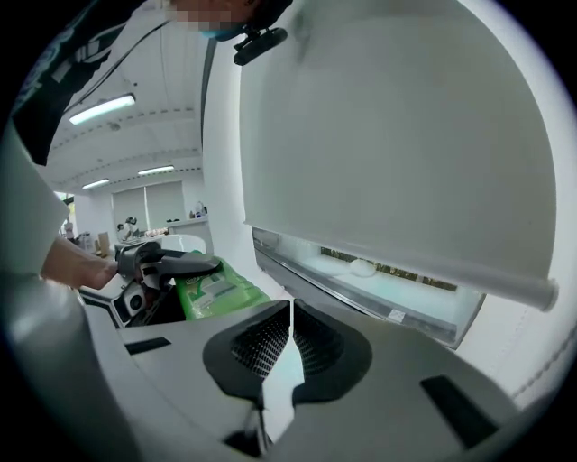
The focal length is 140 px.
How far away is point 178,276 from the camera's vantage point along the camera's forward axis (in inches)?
5.44

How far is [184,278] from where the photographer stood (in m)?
0.14

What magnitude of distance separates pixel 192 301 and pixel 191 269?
43 millimetres

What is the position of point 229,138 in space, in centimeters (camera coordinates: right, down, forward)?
(-32.8, -51.5, 63.6)

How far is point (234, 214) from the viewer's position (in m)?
0.72

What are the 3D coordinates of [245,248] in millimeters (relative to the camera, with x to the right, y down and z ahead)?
(-255, 103, 783)

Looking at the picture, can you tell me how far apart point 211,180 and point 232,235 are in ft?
1.07

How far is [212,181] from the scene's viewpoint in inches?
25.75

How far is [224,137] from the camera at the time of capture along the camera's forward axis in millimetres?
626

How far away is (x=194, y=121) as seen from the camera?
228.3 cm

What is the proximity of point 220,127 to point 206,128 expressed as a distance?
82mm

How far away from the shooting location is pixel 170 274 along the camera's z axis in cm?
13.4

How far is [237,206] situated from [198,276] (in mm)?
631

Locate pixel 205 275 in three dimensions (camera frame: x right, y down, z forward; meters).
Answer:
(-0.103, 0.055, 0.149)

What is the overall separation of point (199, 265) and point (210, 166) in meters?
0.70

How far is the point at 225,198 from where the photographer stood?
695 millimetres

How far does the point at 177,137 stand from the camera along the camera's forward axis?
9.454 ft
